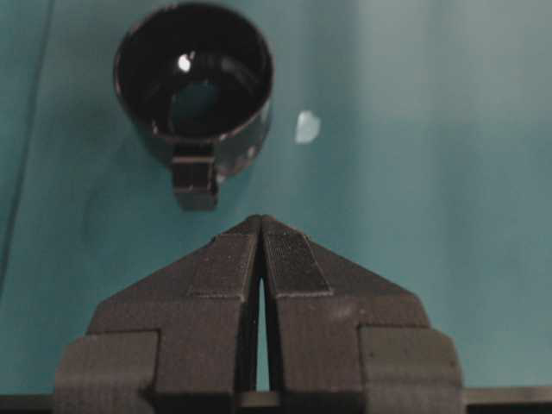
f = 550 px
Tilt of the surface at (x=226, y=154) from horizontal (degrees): 89°
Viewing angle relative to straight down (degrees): 17°
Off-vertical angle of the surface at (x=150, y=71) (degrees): 6°
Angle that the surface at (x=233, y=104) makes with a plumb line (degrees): 70°
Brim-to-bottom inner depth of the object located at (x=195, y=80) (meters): 0.056 m
